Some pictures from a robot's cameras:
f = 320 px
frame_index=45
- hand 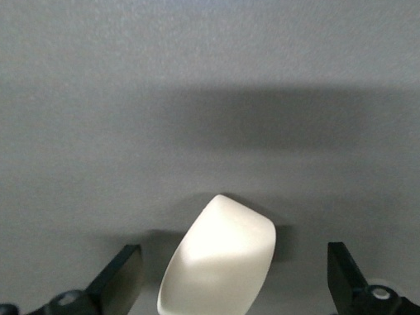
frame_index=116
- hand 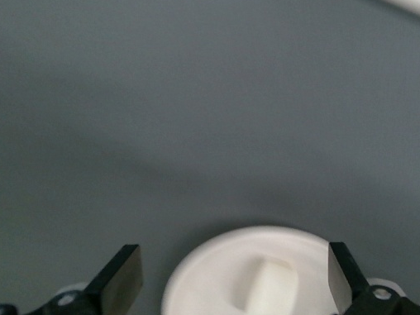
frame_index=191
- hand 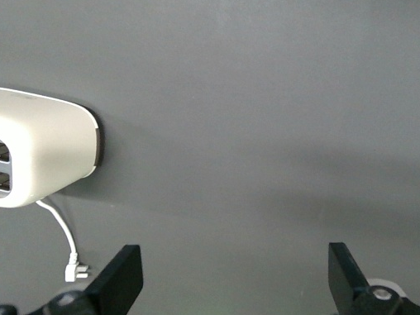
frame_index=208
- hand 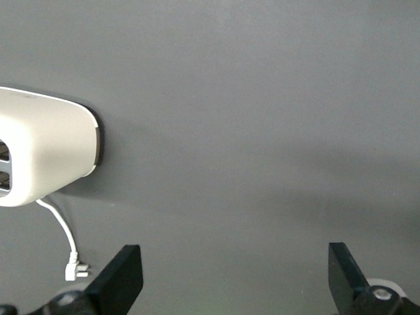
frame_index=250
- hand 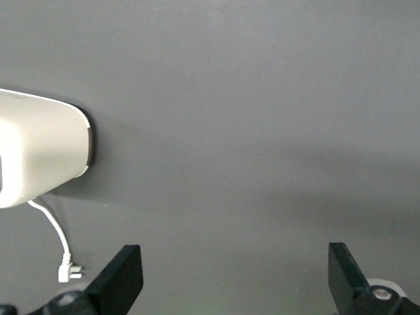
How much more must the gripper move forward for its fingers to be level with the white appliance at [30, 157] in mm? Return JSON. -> {"value_mm": 265}
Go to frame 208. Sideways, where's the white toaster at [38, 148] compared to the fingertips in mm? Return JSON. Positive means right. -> {"right_mm": -283}
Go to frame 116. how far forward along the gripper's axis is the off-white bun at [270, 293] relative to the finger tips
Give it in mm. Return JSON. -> {"value_mm": 143}
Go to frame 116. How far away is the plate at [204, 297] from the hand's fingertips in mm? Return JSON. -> {"value_mm": 183}
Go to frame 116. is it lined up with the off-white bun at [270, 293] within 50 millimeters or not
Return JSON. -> {"value": false}
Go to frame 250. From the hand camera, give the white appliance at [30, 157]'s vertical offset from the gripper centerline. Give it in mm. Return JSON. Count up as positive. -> {"up_mm": 20}
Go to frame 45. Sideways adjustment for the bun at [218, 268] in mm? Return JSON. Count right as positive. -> {"right_mm": -6}
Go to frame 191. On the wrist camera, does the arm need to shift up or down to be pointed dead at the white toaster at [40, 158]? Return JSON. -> {"value": "up"}
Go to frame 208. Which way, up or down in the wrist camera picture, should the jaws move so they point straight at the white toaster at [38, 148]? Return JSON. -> {"value": "up"}
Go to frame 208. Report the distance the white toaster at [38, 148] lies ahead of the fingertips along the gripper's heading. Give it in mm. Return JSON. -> {"value_mm": 266}
